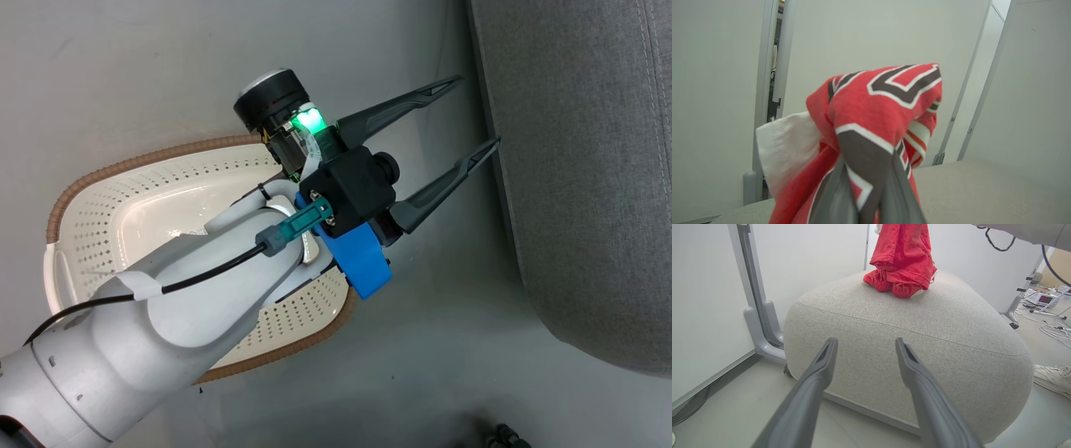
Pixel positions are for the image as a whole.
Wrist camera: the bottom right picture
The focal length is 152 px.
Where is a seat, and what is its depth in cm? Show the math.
Pixel: (952, 327)
Edge pixels: (797, 299), (1030, 393)
Apparent size = √((1030 − 797)² + (393 − 299)²) = 251 px
Real size ≈ 51.2 cm
Distance from the camera = focal length × real size ÷ apparent size = 152 × 51.2 ÷ 251 = 31.0 cm
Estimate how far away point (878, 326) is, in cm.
29.7
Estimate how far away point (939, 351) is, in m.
0.27
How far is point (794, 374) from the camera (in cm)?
42.1
